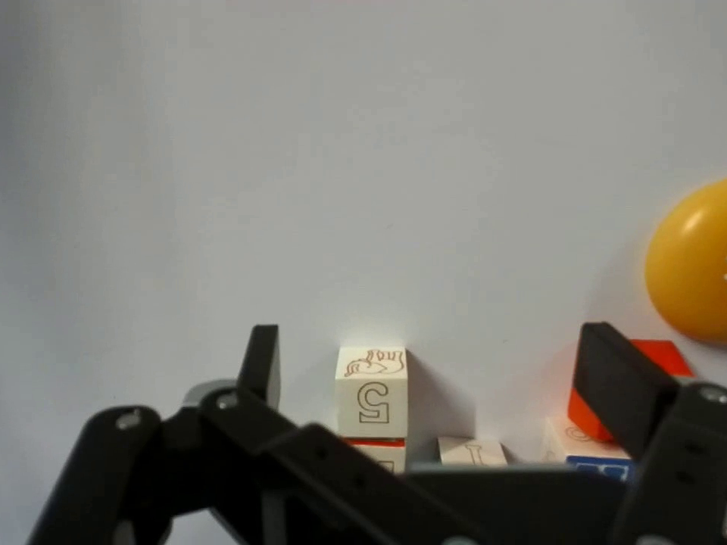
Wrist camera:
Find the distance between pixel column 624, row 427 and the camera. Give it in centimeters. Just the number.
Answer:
13.9
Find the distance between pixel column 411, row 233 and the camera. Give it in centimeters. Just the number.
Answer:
24.0
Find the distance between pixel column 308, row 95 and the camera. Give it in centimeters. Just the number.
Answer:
22.3
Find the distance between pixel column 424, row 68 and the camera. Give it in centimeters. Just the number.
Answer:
21.9
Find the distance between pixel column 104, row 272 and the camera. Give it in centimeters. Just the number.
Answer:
25.0
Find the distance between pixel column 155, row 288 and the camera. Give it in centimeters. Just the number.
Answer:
25.1
